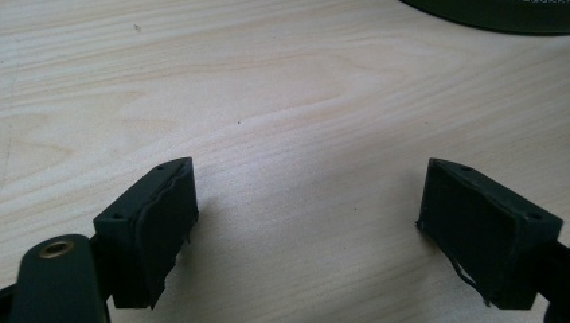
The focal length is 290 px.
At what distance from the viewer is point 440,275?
0.316 ft

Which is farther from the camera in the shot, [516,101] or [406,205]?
[516,101]

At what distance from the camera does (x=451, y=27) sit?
0.15 meters

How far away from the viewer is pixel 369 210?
107mm

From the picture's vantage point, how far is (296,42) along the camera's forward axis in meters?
0.15

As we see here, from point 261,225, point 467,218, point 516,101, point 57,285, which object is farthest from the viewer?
point 516,101

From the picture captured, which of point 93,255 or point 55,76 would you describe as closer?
point 93,255

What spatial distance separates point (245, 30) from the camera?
0.500 ft

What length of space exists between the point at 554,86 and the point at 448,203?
4.21 inches

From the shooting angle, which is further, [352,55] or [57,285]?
[352,55]

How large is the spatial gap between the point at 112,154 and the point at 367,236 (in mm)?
105

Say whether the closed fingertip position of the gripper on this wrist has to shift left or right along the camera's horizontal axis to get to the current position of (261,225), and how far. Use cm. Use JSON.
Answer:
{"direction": "left", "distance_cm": 1.8}

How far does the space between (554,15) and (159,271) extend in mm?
204

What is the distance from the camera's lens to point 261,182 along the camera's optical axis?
112mm

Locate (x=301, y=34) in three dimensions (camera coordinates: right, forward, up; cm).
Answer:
(0.9, 15.1, 6.6)

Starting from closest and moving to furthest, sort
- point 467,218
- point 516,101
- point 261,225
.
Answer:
point 467,218 → point 261,225 → point 516,101

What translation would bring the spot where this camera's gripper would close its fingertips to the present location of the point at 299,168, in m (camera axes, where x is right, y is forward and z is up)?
(-0.004, 0.001, 0.005)

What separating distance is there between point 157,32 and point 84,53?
0.04m

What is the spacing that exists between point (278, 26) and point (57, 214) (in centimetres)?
13.0

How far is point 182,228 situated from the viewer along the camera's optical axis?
8.0 cm

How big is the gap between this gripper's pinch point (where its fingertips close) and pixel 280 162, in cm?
1.4

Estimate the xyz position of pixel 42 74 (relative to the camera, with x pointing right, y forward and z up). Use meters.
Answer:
(-0.116, 0.139, 0.042)

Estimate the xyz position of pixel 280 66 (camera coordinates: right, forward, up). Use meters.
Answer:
(-0.002, 0.140, 0.046)

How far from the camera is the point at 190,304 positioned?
0.303ft

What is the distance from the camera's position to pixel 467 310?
9.1 cm

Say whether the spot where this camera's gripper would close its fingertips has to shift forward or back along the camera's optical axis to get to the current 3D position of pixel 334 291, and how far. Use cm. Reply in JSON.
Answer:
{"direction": "back", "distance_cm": 2.0}

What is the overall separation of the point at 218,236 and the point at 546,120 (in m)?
0.14
